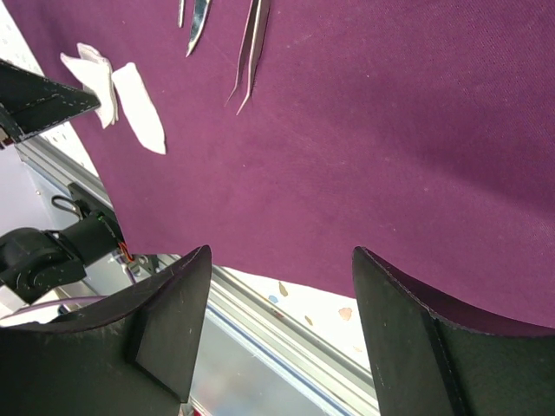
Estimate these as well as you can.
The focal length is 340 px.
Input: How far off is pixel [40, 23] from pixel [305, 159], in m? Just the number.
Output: 0.330
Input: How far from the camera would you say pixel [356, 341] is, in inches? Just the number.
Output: 11.7
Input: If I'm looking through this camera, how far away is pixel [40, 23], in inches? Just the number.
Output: 13.6
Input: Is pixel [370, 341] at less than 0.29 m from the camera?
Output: yes
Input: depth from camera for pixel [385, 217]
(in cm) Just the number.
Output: 21.0
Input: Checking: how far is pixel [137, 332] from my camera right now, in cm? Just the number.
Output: 7.5
